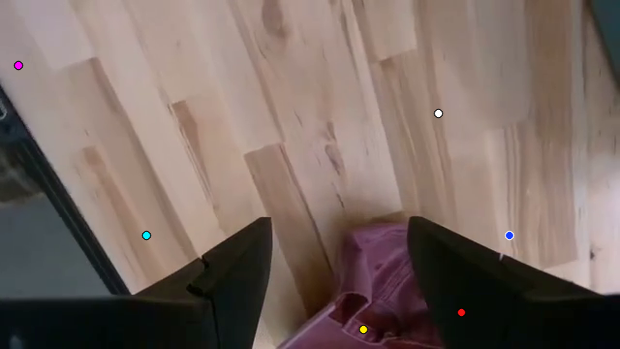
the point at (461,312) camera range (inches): 3.1
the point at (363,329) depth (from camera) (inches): 13.0
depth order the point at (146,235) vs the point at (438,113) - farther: point at (146,235)
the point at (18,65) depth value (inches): 10.5
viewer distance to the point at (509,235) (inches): 12.5
